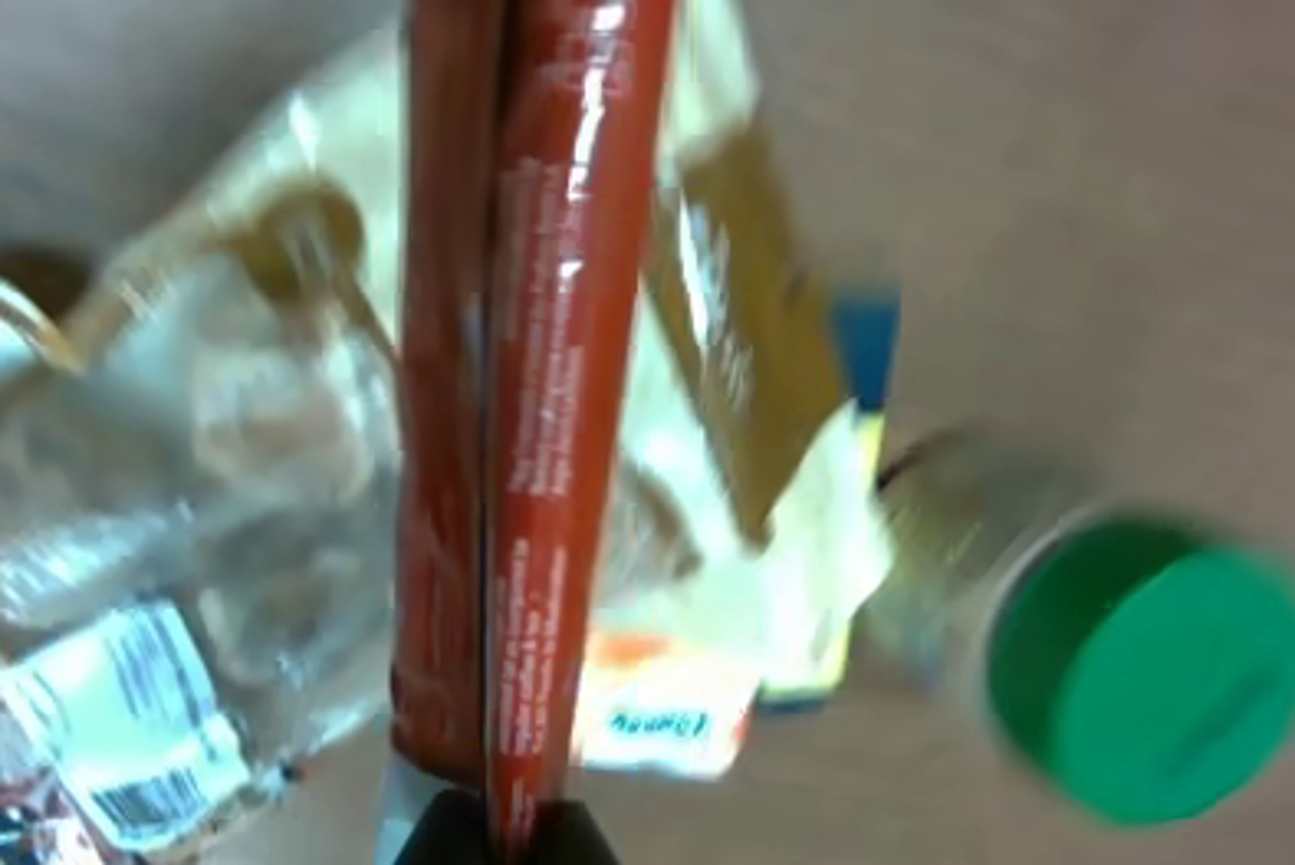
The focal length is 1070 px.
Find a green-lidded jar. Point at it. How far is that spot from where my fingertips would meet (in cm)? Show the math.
Where the fingertips would meet: pixel (521, 850), depth ≈ 9.5 cm
Green-lidded jar: pixel (1069, 610), depth ≈ 22.3 cm
Ahead = object depth - fingertip depth = 22.3 - 9.5 = 12.8 cm
Right of the fingertips ≈ 11.5 cm
Down from the fingertips ≈ -0.3 cm
Distance = sqrt(ahead^2 + right^2 + down^2) = sqrt(12.8^2 + 11.5^2 + (-0.3)^2) = 17.2 cm
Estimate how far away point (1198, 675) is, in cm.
22.7
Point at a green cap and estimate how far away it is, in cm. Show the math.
Pixel: (1158, 639)
Edge pixels: (1081, 801), (1212, 539)
Apparent size = sqrt((1212 - 1081)^2 + (801 - 539)^2) = 293 px
Physical size ≈ 6.2 cm
Distance = focal length * physical size / apparent size = 1070 * 6.2 / 293 = 22.6 cm
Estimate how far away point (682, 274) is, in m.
0.190
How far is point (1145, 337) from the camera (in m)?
0.299
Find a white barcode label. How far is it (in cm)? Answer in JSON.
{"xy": [113, 698], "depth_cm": 20.5}
